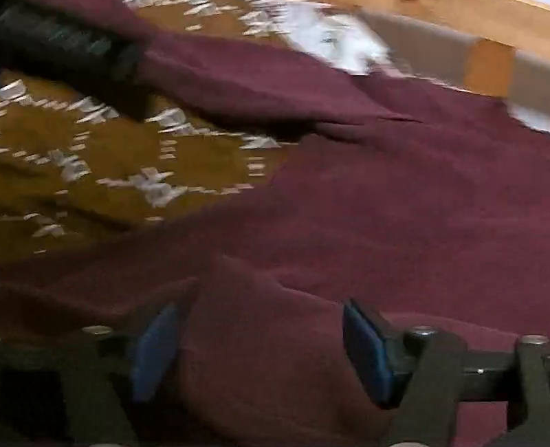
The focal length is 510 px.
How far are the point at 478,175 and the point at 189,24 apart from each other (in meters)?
0.311

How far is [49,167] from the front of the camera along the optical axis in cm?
35.8

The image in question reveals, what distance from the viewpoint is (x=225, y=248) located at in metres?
0.316

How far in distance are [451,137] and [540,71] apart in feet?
0.640

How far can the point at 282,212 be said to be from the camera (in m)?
0.350

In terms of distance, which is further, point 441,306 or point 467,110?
point 467,110

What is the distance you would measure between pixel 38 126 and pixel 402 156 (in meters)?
0.289

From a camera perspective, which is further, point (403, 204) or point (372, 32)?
point (372, 32)

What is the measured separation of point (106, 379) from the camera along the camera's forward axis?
7.8 centimetres

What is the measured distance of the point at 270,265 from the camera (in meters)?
0.304

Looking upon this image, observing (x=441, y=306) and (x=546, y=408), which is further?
(x=441, y=306)

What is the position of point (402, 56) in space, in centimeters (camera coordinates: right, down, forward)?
(15.1, -19.4, 57.0)

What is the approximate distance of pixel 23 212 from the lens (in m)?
0.324

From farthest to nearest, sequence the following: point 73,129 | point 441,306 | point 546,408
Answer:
point 73,129, point 441,306, point 546,408

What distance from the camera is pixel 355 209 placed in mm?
351

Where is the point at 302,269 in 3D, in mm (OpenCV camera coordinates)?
(16, 27, 301)

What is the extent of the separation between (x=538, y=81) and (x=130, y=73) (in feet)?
1.588

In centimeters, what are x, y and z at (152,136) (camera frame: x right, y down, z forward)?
(-9.9, -7.0, 40.4)

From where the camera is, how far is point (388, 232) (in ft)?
1.093

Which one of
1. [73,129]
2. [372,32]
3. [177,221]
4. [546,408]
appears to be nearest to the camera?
[546,408]

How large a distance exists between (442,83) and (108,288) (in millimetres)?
442

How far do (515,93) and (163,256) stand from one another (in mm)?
432

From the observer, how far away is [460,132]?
41.7cm
